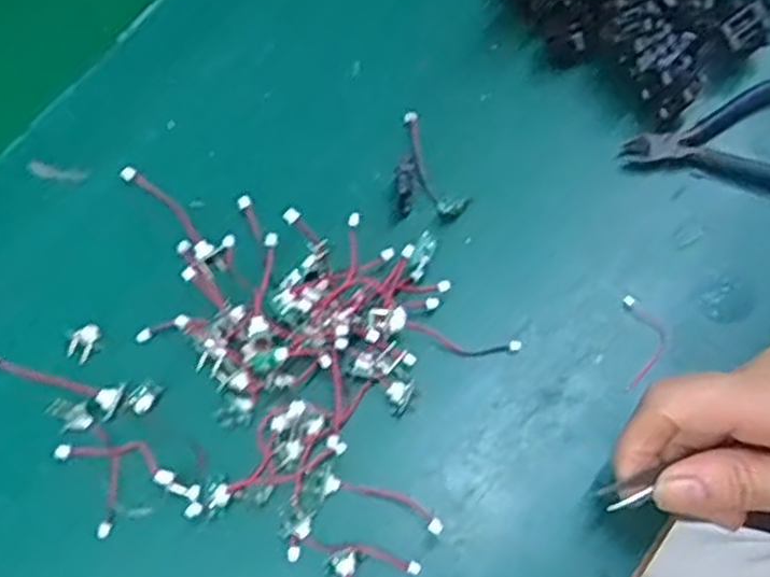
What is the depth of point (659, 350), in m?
0.368
